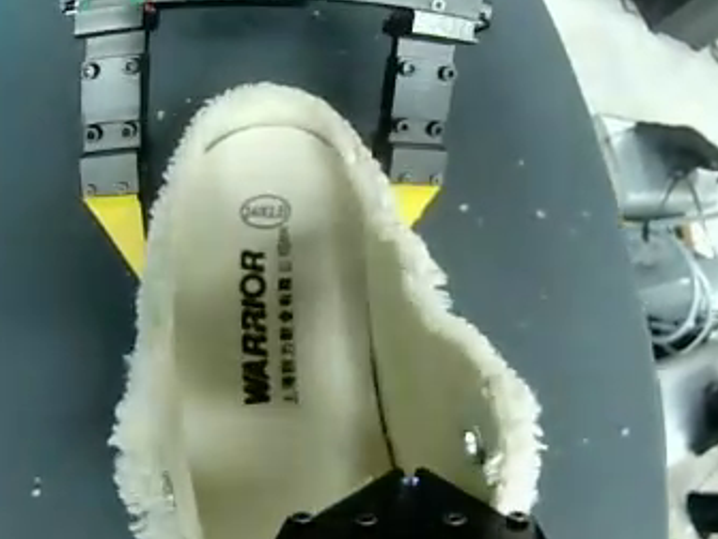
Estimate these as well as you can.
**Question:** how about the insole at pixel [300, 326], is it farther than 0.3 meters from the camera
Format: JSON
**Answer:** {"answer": false}

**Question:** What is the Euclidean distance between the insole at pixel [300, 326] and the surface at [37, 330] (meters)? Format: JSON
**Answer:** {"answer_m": 0.11}

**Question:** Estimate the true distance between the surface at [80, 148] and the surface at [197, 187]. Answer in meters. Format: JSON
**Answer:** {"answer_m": 0.08}

